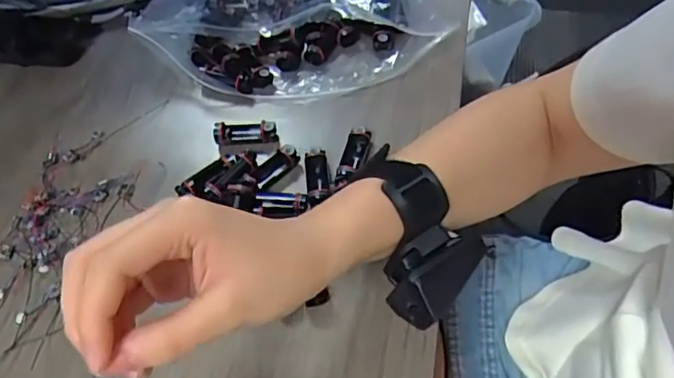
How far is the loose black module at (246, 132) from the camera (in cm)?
44.1
